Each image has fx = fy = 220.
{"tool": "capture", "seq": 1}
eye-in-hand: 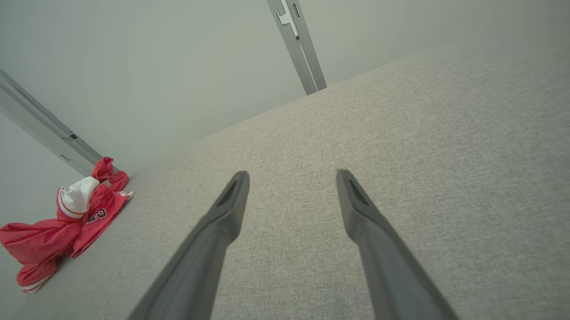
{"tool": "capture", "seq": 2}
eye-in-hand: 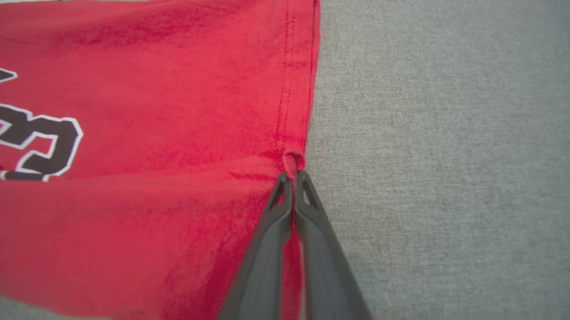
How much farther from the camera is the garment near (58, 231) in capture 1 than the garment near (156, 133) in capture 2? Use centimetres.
24.7 centimetres
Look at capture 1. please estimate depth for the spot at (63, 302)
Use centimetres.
~31.4 centimetres
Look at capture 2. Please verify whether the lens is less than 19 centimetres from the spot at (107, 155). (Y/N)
Y
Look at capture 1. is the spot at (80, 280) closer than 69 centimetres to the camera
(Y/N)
Y
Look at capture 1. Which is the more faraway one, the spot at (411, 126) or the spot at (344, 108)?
the spot at (344, 108)
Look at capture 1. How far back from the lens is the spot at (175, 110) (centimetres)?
~83.0 centimetres
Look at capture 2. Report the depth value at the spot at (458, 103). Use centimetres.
~13.5 centimetres
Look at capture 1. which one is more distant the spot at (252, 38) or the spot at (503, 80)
the spot at (252, 38)
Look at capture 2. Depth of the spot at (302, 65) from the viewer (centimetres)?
~14.3 centimetres
